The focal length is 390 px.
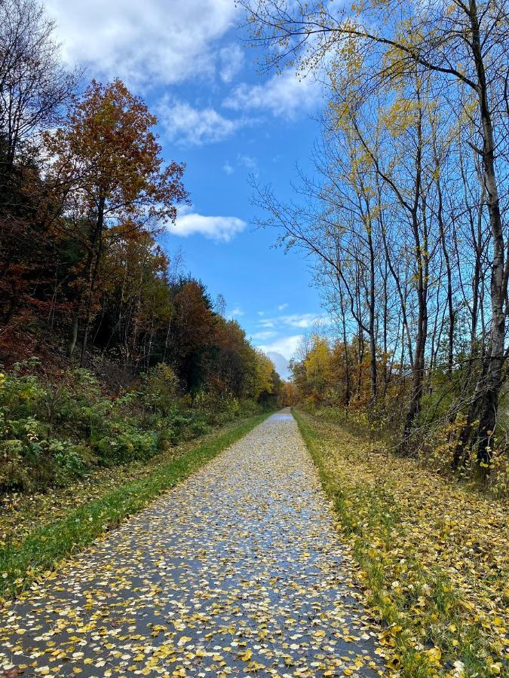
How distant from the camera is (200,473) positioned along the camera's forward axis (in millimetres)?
10477

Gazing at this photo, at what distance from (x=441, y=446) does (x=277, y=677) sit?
6971mm

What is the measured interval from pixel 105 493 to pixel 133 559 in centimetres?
337

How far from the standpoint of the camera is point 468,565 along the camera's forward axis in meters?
4.57

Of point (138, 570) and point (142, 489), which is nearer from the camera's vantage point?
point (138, 570)

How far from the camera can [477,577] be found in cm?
434

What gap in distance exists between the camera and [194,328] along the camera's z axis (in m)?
29.8

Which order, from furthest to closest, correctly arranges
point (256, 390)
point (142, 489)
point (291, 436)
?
point (256, 390)
point (291, 436)
point (142, 489)

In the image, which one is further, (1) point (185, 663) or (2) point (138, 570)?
(2) point (138, 570)

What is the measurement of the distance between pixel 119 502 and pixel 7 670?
4.39 metres

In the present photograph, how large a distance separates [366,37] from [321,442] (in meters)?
14.1

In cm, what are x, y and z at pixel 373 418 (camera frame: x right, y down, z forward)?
(512, 342, 1692)

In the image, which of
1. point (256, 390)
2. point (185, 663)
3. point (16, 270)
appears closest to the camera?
point (185, 663)

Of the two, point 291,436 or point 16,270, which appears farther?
point 291,436

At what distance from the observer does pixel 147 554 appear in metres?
5.14

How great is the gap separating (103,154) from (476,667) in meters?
15.5

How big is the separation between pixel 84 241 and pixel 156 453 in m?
8.41

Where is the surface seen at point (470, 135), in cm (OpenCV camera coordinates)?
(528, -498, 963)

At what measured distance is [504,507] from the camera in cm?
672

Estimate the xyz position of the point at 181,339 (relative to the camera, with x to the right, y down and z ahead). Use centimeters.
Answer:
(-539, 3, 2898)

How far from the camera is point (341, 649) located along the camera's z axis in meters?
3.23

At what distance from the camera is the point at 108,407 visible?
484 inches

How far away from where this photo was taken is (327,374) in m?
38.3
